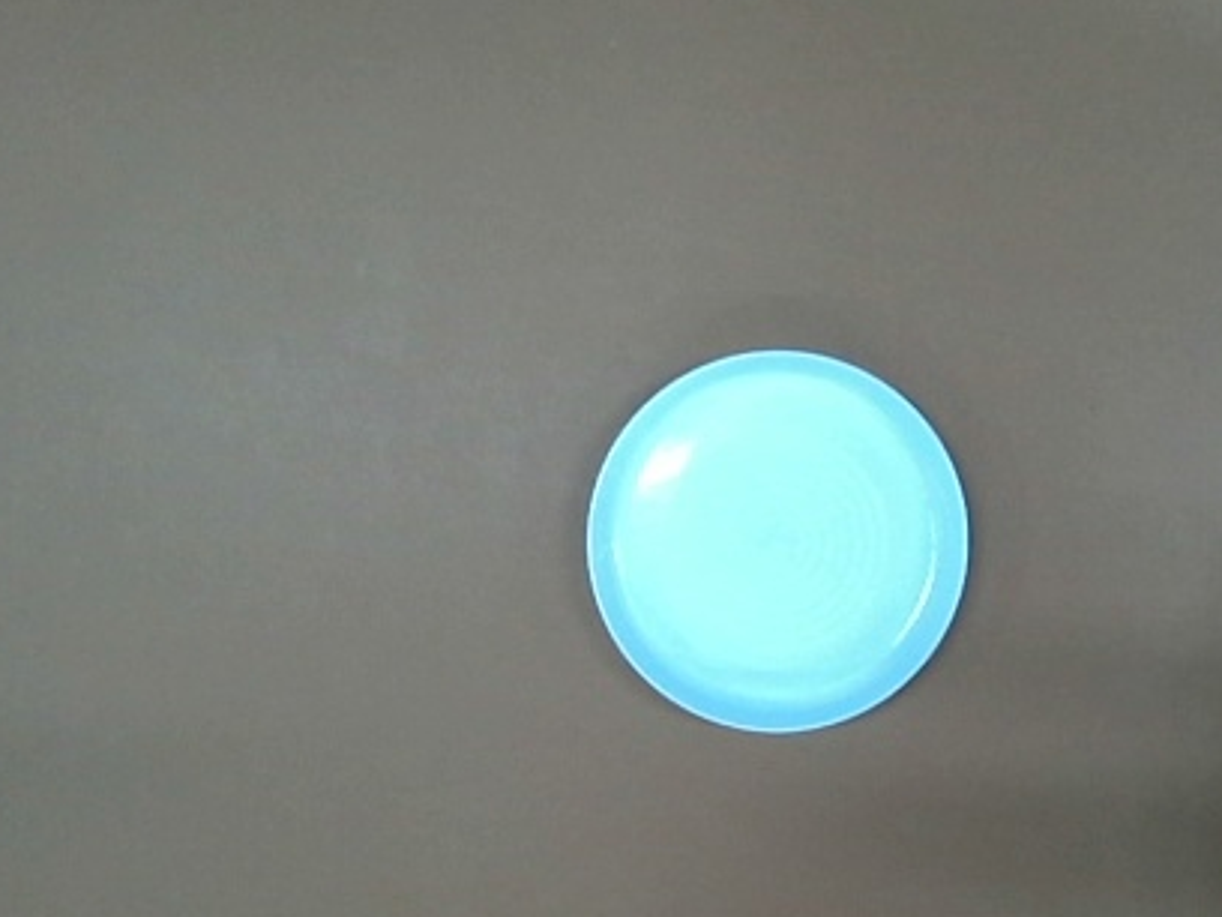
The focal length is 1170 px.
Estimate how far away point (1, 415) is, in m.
0.575
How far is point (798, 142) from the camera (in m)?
0.569
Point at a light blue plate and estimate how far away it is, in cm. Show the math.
Pixel: (780, 516)
Opposite edges: (588, 540), (965, 540)
Size in pixels = 965 − 588 = 377 px
True size ≈ 18.5 cm
Depth = focal length × true size / size in pixels = 1170 × 18.5 / 377 = 57.4 cm
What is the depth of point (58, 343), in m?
0.573
